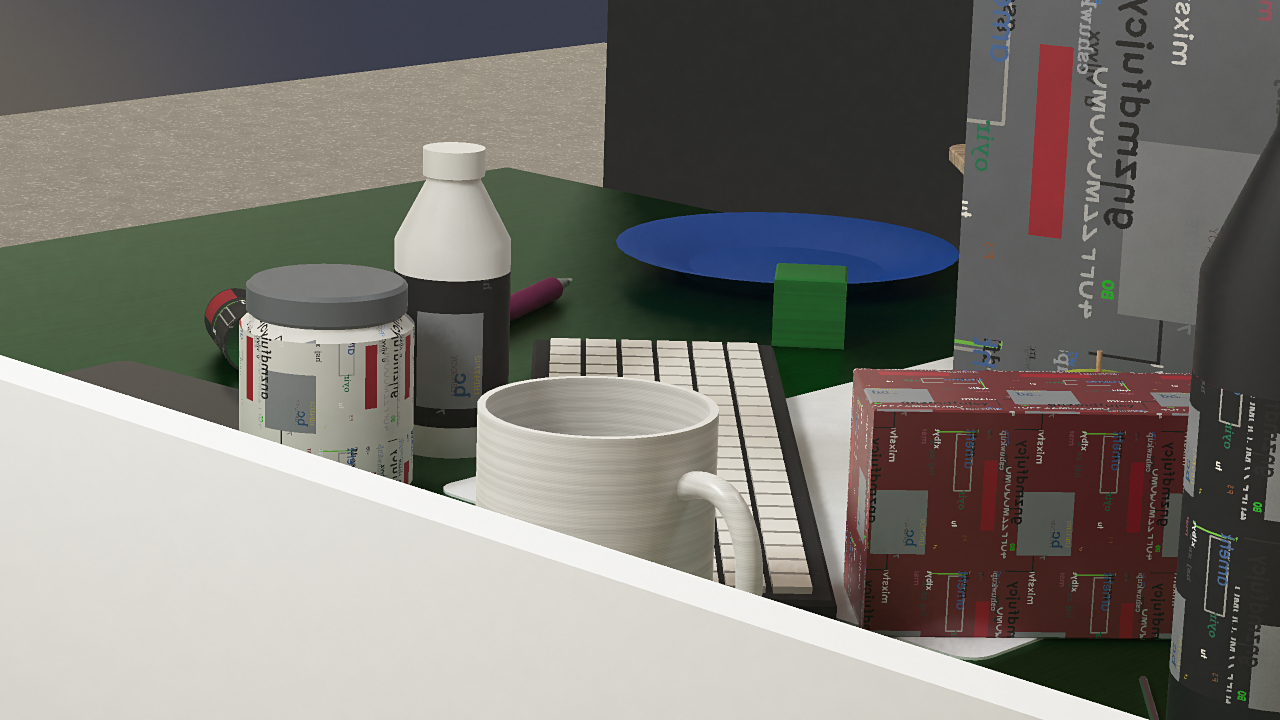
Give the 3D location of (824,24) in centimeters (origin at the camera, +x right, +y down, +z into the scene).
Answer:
(12.9, -23.4, 213.6)

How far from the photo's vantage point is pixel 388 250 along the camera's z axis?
192.6cm

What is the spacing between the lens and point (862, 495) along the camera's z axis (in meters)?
1.241

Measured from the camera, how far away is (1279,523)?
1038 millimetres

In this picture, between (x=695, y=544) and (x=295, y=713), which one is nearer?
(x=295, y=713)

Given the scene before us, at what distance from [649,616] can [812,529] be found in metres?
0.473

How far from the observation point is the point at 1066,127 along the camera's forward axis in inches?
55.02

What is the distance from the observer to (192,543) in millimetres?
1005

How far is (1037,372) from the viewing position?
1.276 m

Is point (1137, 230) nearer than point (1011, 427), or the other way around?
point (1011, 427)

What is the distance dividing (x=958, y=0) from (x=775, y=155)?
0.661ft

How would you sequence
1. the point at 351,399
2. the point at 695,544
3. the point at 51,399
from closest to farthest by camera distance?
the point at 51,399 → the point at 695,544 → the point at 351,399

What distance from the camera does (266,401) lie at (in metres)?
1.372

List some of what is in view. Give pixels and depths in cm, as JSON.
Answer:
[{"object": "block", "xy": [809, 306], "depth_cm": 169.9}, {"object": "plate", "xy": [780, 237], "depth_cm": 196.2}]

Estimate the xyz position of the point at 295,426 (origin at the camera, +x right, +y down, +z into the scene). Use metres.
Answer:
(-0.154, 0.030, 1.368)

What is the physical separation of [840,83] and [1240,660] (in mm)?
1122

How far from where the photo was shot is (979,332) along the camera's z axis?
4.723 ft

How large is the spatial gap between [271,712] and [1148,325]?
0.553 meters
